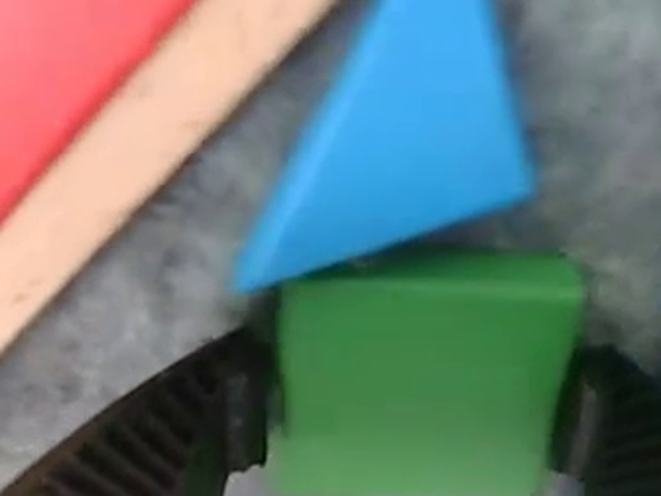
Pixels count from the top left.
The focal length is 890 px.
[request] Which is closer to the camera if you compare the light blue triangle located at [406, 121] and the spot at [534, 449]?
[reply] The light blue triangle located at [406, 121], by the look of it.
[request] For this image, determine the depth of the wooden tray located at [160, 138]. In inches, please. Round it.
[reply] Looks like 4 inches.
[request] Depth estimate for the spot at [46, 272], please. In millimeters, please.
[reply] I'd estimate 101 millimeters.
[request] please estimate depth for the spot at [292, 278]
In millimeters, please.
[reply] Somewhere near 108 millimeters.
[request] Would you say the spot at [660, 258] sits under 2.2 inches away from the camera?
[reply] No.
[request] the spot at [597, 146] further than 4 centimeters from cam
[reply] Yes.
